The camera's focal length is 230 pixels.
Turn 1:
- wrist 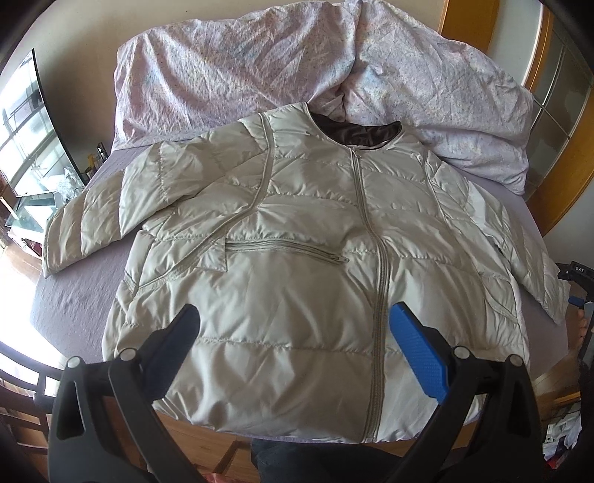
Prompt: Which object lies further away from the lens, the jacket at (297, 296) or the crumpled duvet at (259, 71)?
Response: The crumpled duvet.

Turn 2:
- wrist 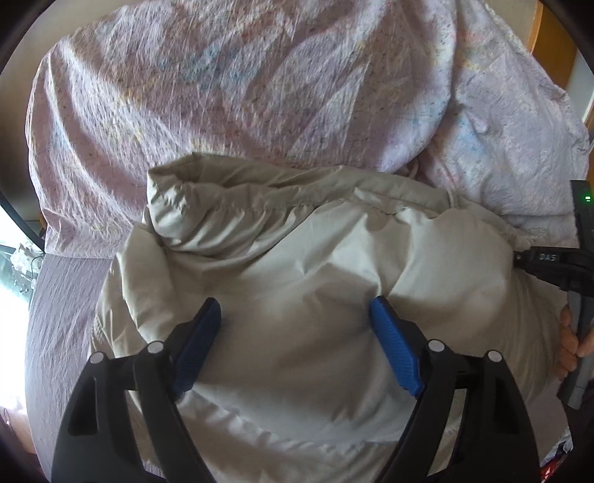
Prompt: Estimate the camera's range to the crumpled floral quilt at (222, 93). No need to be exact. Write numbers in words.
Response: Six inches.

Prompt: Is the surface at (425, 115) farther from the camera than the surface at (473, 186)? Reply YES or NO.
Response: NO.

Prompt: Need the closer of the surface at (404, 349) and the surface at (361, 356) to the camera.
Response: The surface at (404, 349).

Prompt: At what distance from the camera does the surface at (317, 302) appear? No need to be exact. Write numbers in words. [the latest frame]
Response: Four inches.

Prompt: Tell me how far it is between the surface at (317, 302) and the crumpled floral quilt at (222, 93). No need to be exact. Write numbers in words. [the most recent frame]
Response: Six inches.

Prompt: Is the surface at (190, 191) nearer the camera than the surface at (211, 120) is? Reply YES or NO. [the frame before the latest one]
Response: YES.

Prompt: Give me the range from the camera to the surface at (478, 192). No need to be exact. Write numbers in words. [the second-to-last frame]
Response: Thirteen inches.

